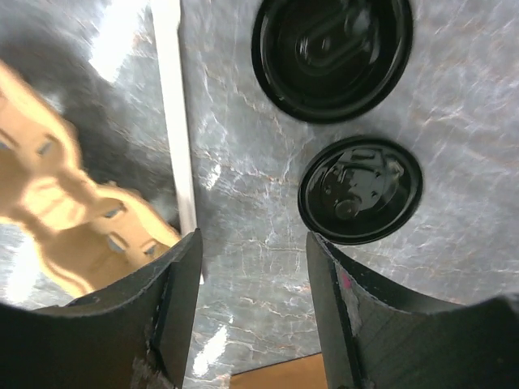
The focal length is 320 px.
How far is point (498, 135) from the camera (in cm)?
23.2
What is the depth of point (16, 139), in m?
0.230
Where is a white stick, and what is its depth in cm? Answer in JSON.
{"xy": [175, 95], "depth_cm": 21.1}
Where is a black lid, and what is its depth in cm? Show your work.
Position in the image: (330, 58)
Opposite edges: (252, 61), (406, 61)
Size in pixels = 406 - 252 = 154 px
Physical size ≈ 8.8 cm
Distance = focal length * physical size / size in pixels = 320 * 8.8 / 154 = 18.3 cm
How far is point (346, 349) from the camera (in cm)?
8.4
